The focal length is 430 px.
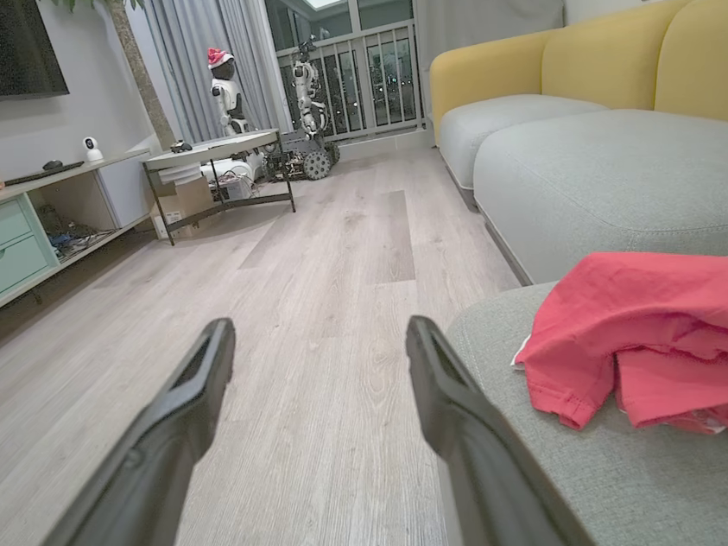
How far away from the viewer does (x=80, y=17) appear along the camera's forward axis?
7.853 ft

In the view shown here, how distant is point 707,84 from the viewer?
1.287 meters

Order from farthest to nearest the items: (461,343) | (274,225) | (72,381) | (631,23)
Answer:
(274,225) > (631,23) > (72,381) > (461,343)

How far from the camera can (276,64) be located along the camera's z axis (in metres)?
3.533

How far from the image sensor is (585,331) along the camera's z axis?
1.040ft

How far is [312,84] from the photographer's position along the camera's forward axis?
10.463 ft

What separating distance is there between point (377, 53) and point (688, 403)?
387.7 centimetres

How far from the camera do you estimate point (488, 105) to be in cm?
227.5

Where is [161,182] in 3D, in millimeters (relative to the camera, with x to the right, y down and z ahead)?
(-1133, -506, 2320)

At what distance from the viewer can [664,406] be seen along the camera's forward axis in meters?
0.274

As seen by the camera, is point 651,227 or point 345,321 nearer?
point 651,227

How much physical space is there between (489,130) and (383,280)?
755 millimetres

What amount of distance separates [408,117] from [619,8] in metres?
1.785

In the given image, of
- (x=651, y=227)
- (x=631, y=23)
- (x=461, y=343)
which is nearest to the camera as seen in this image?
(x=461, y=343)

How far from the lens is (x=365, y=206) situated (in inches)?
90.19

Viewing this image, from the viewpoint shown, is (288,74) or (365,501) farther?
(288,74)

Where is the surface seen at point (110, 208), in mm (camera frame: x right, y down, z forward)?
(-1276, -323, 2060)

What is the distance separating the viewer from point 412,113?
3.784m

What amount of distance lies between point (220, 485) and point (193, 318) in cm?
74.9

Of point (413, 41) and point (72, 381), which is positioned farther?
point (413, 41)

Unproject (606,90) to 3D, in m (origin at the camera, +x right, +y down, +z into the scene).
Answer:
(0.970, -0.734, 1.813)

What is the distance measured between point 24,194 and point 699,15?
2364 millimetres

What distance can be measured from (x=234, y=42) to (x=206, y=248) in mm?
2190
